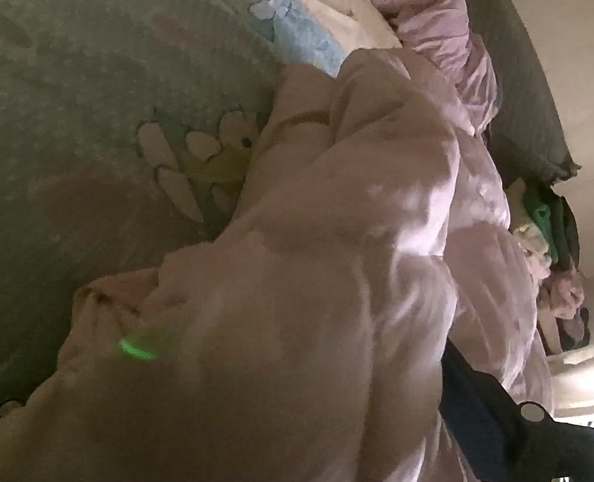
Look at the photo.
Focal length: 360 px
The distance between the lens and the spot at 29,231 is 8 cm.
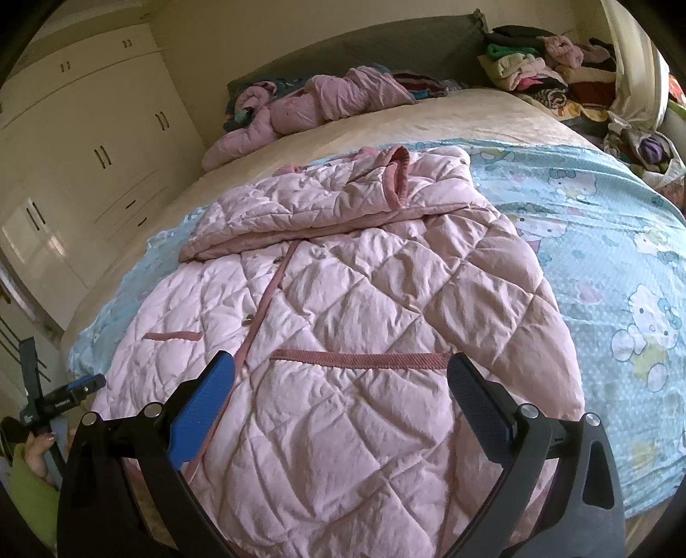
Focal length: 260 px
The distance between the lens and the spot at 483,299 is 18 cm.
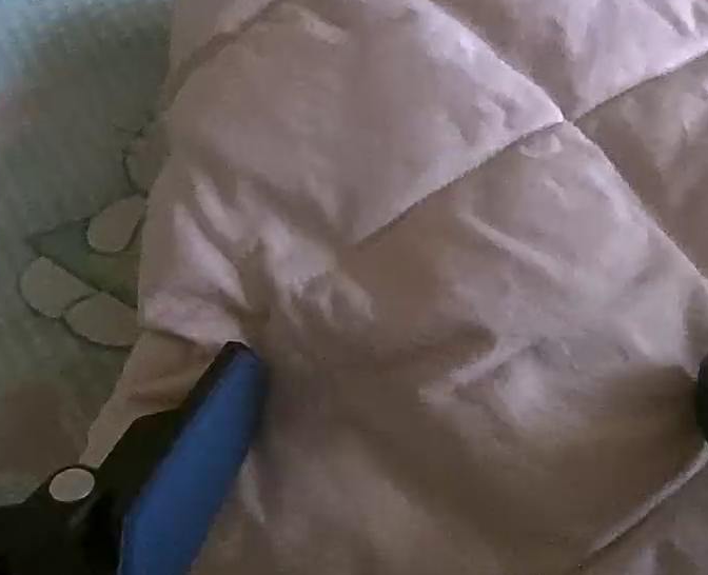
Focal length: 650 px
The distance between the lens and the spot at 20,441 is 15 cm.
